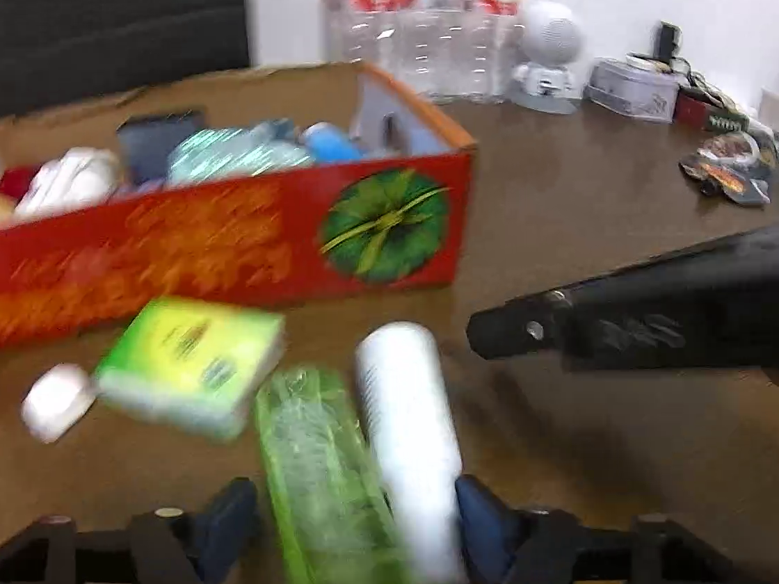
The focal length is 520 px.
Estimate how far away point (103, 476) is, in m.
0.174
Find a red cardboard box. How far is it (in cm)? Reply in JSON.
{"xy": [385, 222], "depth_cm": 22.3}
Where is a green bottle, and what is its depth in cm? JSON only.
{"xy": [346, 567], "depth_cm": 11.7}
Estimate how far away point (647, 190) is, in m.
0.384
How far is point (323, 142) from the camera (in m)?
0.337
